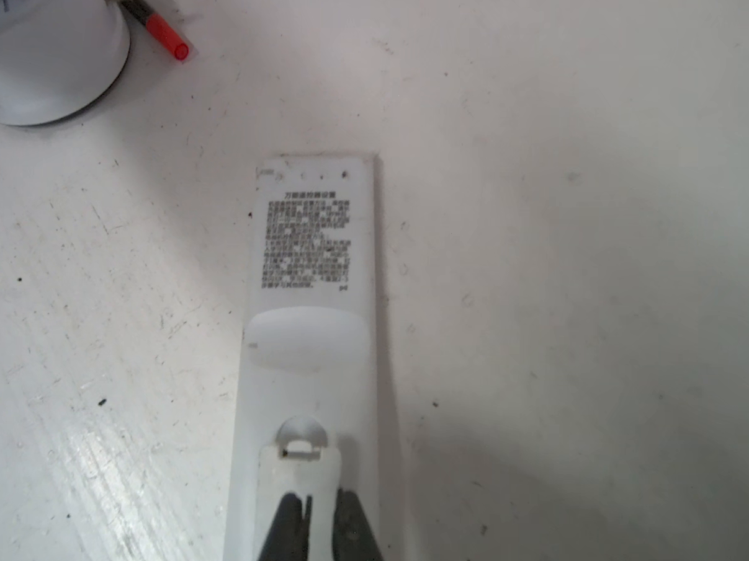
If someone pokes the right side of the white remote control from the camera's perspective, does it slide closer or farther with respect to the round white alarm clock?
closer
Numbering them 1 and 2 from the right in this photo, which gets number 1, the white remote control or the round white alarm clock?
the white remote control
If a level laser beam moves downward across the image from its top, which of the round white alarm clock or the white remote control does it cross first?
the round white alarm clock
